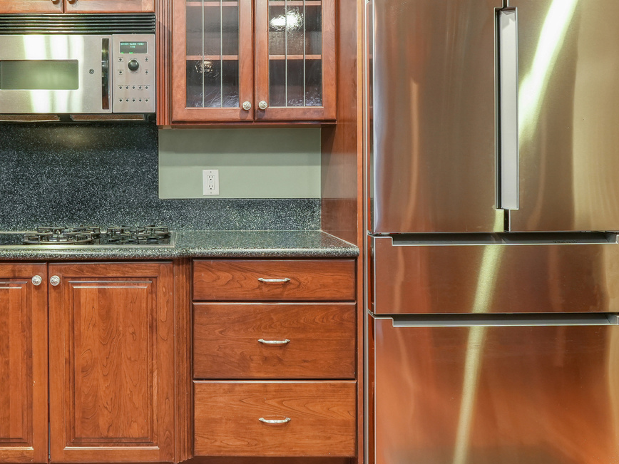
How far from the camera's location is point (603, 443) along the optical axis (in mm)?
2468

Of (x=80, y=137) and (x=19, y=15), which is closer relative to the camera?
(x=19, y=15)

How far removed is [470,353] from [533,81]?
0.93 m

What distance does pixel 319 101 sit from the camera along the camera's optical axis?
8.42 feet

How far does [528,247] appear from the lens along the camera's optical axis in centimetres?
233

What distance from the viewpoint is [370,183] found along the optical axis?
7.40 feet

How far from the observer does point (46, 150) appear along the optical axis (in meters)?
2.64

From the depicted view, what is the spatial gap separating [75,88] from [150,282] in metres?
0.82

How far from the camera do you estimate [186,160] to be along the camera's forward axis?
2.79 metres

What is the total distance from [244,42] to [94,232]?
3.30ft

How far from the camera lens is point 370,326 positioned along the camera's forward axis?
7.56 feet

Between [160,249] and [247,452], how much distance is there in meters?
0.79

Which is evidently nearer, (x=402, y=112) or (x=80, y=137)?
(x=402, y=112)

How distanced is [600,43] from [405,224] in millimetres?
874

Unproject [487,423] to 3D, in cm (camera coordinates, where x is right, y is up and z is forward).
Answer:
(56, -63, 236)

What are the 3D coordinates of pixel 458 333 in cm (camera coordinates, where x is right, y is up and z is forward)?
(46, -33, 231)

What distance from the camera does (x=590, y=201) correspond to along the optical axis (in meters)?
2.35

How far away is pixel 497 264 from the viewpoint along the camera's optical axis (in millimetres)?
2307

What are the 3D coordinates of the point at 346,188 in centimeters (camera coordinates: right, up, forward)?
(12, 17, 248)

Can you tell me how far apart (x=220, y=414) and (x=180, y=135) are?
121cm
